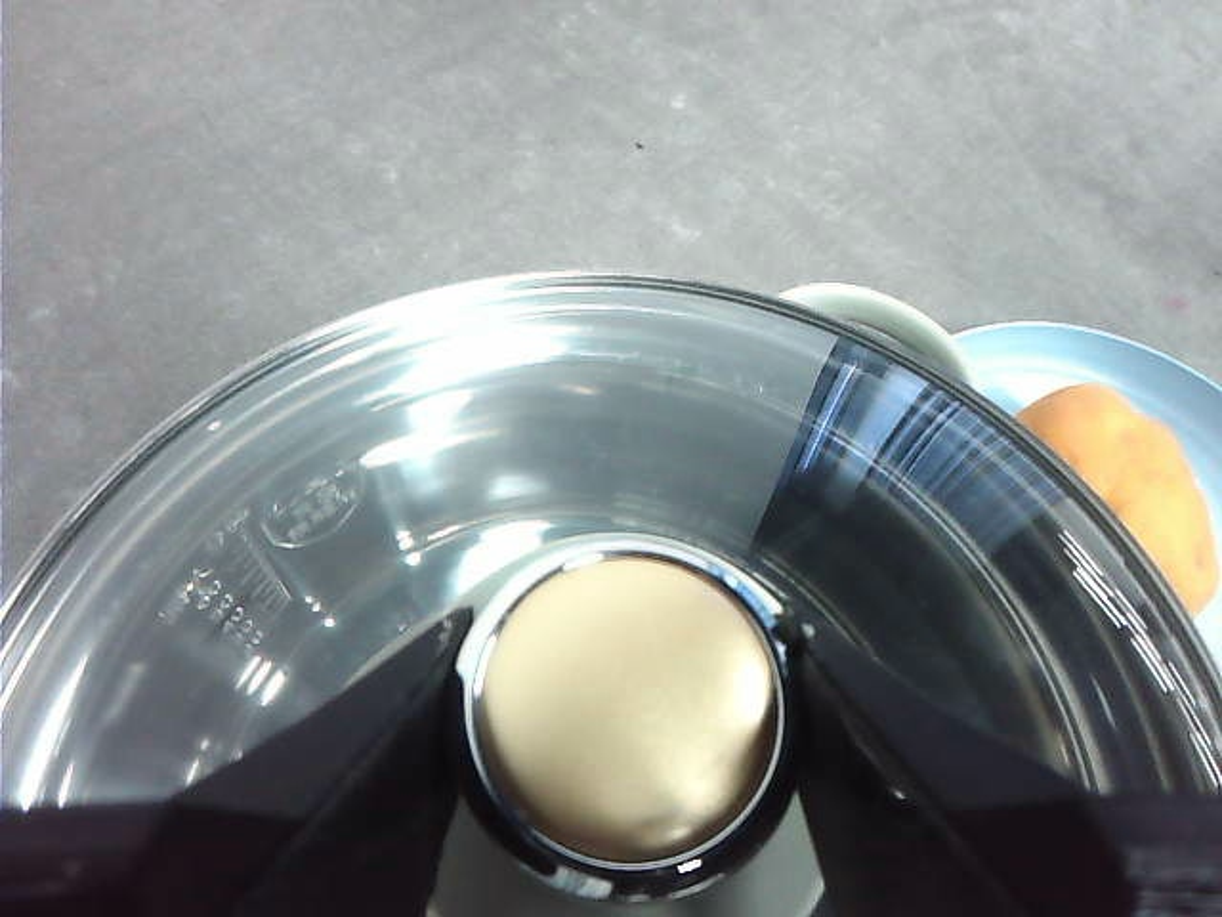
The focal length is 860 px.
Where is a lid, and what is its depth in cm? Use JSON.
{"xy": [375, 472], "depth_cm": 19.6}
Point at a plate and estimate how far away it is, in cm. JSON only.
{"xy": [1020, 362], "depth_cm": 38.1}
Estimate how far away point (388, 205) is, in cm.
40.9
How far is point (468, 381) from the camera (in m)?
0.20
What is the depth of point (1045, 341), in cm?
38.1
